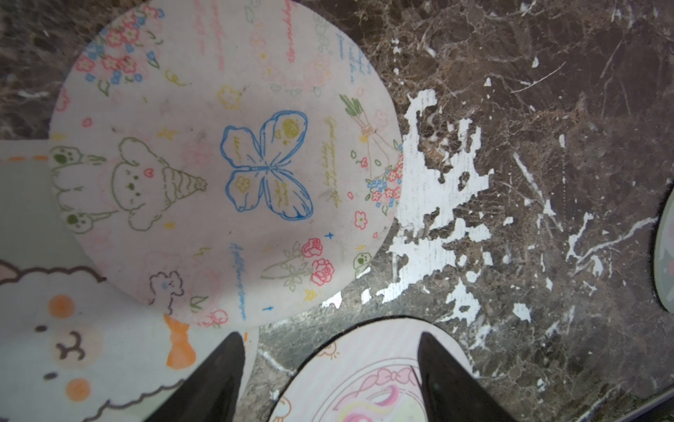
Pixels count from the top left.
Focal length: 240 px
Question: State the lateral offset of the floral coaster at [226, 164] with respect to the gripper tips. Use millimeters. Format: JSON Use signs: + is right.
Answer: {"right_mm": -56}

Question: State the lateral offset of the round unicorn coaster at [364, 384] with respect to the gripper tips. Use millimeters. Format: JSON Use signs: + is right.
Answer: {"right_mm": 23}

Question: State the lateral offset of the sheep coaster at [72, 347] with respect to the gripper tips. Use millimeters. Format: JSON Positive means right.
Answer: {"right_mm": -126}

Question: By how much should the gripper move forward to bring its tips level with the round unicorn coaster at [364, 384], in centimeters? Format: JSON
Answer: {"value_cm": 3.5}

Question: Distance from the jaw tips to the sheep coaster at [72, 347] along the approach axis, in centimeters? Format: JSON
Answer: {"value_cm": 1.2}

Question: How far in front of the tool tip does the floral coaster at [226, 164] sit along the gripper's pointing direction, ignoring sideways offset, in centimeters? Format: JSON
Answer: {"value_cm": 6.1}

